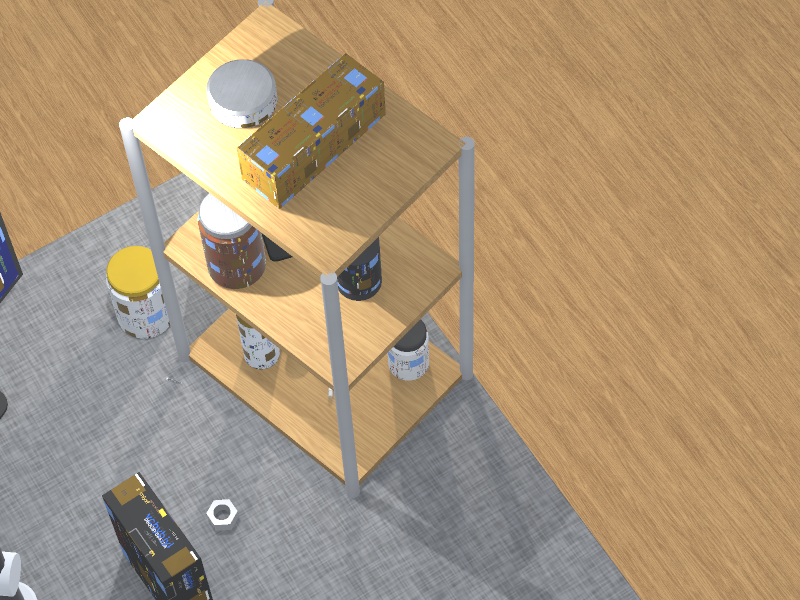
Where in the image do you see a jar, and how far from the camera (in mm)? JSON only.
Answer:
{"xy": [136, 292], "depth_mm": 2990}

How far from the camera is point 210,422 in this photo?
303.6 cm

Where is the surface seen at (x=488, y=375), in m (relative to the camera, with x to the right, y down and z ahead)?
(0.173, 0.148, 4.066)

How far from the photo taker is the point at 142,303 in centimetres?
301.2

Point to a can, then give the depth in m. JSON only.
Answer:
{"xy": [242, 93], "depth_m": 2.536}

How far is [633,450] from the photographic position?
3.978 metres

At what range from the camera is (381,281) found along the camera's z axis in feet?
9.110

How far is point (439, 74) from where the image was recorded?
4426 millimetres

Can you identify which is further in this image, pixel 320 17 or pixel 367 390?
pixel 320 17

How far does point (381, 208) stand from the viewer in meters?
2.490

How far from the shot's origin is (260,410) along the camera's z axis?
9.926 ft

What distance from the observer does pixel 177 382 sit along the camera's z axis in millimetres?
3066

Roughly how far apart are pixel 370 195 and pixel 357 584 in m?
0.663

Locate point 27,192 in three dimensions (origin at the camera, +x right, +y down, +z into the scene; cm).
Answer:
(-77.3, -22.3, 430.6)

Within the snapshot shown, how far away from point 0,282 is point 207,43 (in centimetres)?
155.5

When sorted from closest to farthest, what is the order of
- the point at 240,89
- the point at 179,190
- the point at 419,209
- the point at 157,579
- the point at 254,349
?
1. the point at 240,89
2. the point at 157,579
3. the point at 254,349
4. the point at 179,190
5. the point at 419,209

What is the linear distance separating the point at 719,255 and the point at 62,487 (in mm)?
1684

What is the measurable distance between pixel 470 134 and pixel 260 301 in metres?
1.647

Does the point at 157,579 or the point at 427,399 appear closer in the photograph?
the point at 157,579
